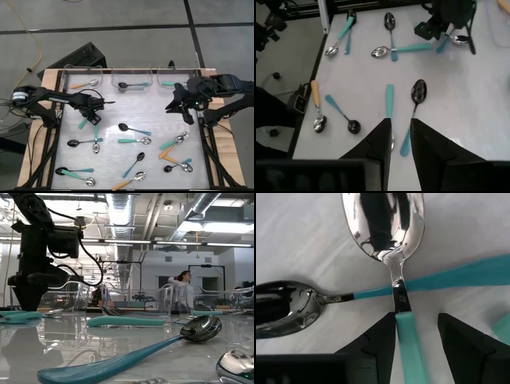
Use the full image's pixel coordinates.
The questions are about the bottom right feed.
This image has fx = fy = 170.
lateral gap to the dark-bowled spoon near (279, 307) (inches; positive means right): -3
